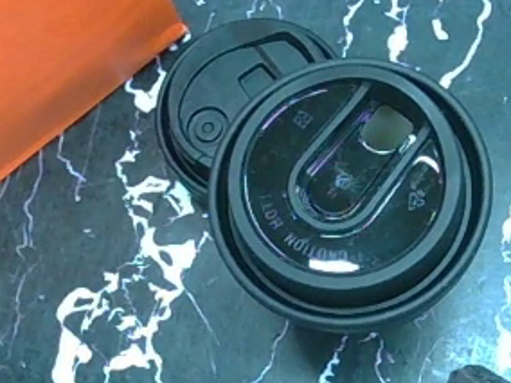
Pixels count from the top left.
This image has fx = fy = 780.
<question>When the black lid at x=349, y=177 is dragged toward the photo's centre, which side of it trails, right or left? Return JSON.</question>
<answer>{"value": "right"}</answer>
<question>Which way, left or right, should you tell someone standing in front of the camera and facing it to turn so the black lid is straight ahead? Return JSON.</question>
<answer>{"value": "left"}</answer>
